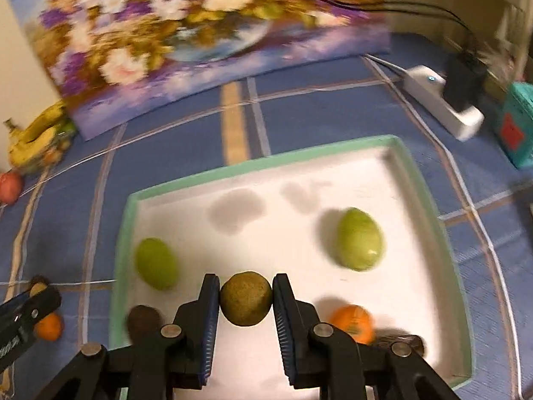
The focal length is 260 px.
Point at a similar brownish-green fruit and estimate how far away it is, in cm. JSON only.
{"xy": [247, 293], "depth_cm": 10.9}
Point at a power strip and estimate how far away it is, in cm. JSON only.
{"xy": [423, 83], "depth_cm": 25.1}
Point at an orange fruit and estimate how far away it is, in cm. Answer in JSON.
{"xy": [351, 319], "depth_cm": 15.9}
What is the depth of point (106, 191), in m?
0.342
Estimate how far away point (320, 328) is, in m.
0.076
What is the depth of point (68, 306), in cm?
26.9
